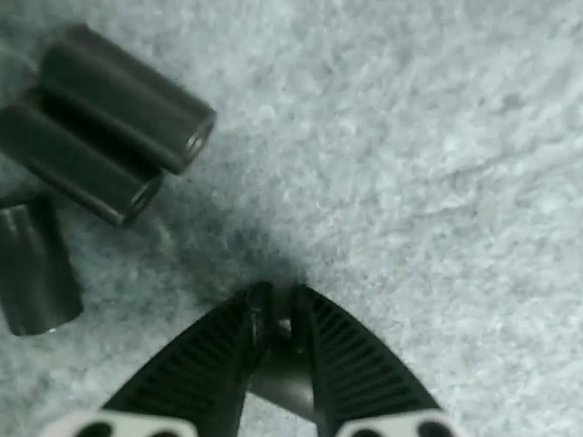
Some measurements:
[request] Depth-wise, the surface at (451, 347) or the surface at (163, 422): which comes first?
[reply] I'd say the surface at (163, 422).
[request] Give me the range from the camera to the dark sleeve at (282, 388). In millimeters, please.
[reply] Somewhere near 111 mm.
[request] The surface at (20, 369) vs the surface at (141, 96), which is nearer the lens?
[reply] The surface at (141, 96) sits closer.
